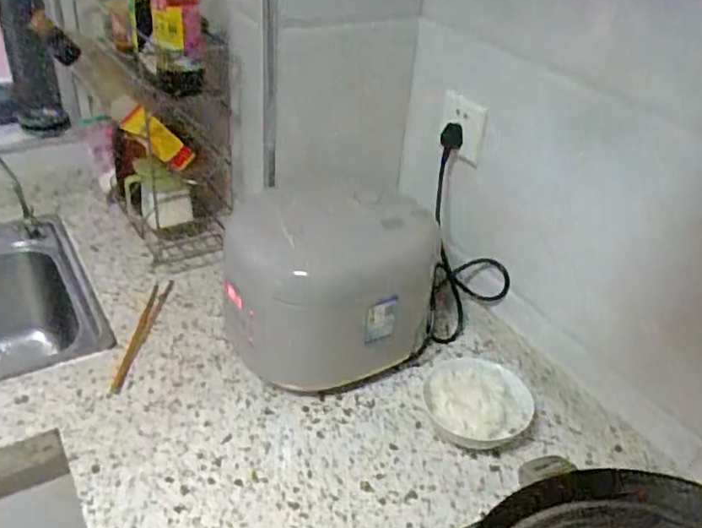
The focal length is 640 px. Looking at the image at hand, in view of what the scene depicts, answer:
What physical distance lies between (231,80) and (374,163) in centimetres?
52.5

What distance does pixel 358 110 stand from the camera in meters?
1.18

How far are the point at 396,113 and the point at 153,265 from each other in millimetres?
501

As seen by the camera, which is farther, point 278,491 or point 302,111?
point 302,111

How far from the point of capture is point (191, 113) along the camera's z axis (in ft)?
2.92

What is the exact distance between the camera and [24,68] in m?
1.16

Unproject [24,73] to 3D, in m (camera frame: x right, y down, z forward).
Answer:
(-0.599, -0.349, 1.154)

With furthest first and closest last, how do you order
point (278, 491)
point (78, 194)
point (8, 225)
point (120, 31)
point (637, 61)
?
1. point (78, 194)
2. point (8, 225)
3. point (120, 31)
4. point (637, 61)
5. point (278, 491)

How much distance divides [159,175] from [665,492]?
76.6 cm

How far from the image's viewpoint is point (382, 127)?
1.22 metres

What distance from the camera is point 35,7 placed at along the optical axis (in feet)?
3.49

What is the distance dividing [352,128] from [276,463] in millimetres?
717

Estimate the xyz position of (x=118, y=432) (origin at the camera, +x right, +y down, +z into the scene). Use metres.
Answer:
(-0.277, 0.200, 0.744)

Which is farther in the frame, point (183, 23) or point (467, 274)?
point (467, 274)

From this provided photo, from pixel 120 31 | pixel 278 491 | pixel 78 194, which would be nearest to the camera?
pixel 278 491

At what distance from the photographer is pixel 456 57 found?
3.260 ft

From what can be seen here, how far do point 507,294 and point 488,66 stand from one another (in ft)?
1.21

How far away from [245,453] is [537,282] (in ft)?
1.54

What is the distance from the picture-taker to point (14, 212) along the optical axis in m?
1.05

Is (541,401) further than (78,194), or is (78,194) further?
(78,194)

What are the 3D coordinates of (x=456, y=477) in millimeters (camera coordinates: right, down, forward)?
(121, 247, 732)

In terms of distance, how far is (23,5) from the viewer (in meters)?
1.08

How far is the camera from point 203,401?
0.79 m
